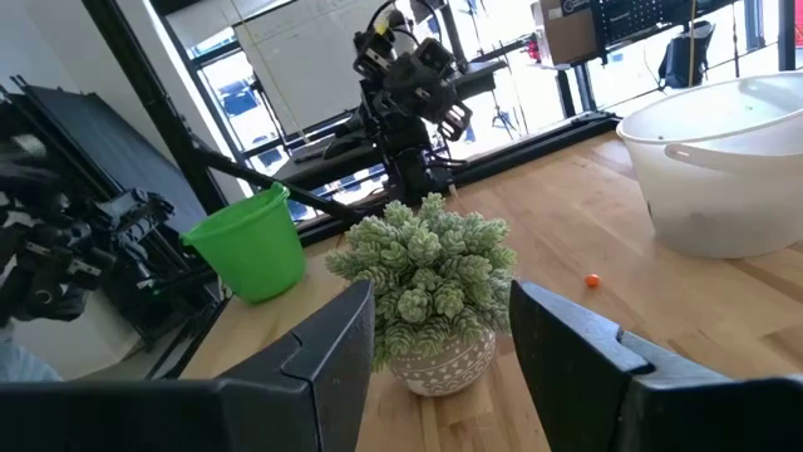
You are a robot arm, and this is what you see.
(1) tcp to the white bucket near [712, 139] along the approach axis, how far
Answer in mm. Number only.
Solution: 199
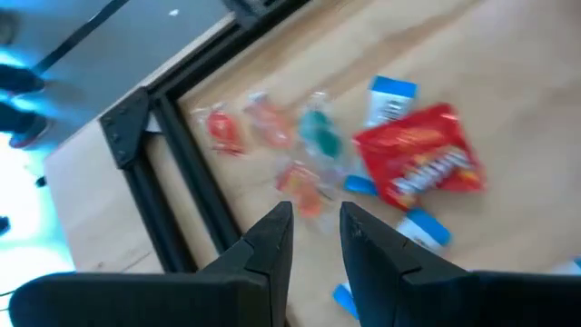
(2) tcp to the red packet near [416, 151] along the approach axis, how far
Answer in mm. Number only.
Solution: 117
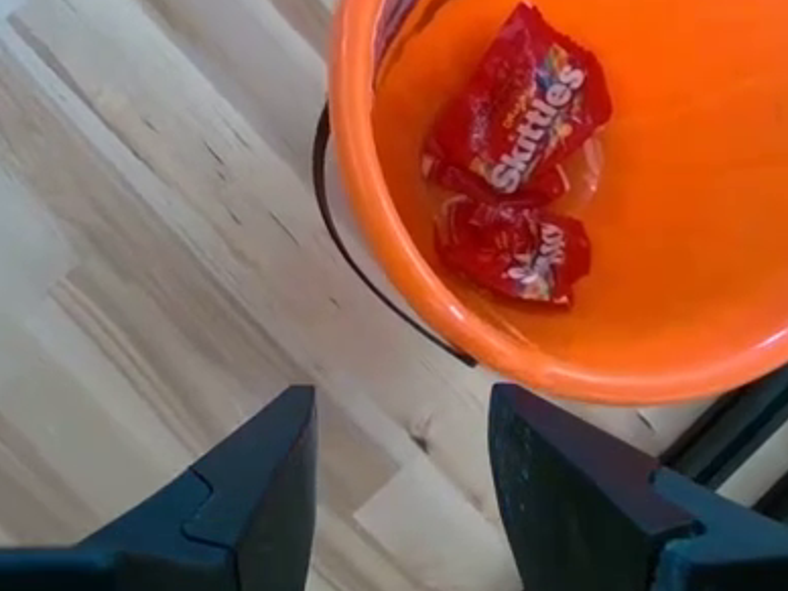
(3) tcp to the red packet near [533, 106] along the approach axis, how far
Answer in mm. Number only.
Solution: 193
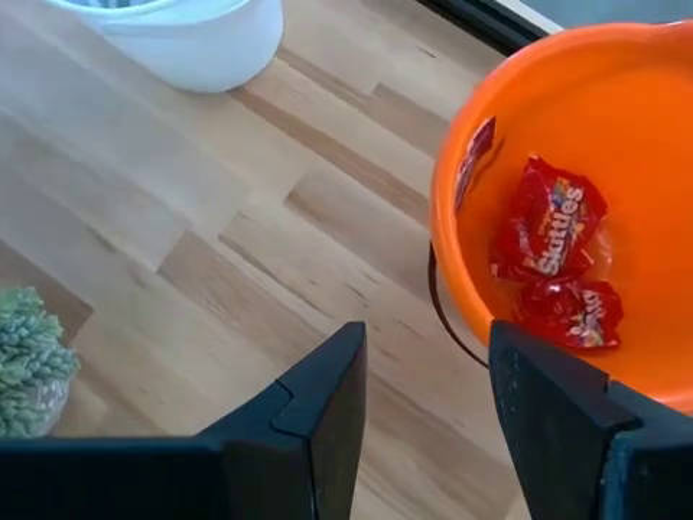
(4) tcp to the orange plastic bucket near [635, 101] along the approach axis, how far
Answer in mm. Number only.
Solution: 151
